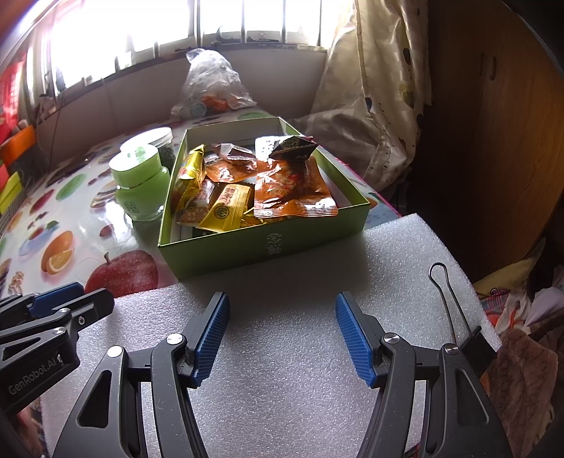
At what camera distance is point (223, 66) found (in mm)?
388

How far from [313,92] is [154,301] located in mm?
801

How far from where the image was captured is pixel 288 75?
22.96 inches

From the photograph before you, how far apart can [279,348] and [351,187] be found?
5.04 inches

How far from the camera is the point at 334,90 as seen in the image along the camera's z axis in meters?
0.594

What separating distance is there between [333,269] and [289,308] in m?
0.041

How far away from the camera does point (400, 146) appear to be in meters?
0.497

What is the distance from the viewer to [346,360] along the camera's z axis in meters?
0.100

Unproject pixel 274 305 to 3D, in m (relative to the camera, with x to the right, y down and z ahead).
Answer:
(-0.004, 0.039, 0.125)

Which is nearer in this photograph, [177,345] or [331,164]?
[177,345]

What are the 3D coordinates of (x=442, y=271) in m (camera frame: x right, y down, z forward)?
(0.124, 0.024, 0.133)

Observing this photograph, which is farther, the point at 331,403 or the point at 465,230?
the point at 465,230

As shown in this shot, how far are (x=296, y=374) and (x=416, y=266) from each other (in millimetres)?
113

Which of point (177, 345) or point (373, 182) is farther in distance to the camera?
point (373, 182)

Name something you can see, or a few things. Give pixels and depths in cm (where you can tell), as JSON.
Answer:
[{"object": "foam", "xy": [282, 352], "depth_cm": 10.4}, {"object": "curtain", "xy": [381, 88], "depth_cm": 45.2}, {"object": "binder clip", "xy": [480, 351]}, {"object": "green cardboard box", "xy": [268, 243], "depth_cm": 14.0}]

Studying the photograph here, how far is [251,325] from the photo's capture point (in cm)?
11.6

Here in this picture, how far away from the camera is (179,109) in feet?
1.513

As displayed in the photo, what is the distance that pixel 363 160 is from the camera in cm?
55.6
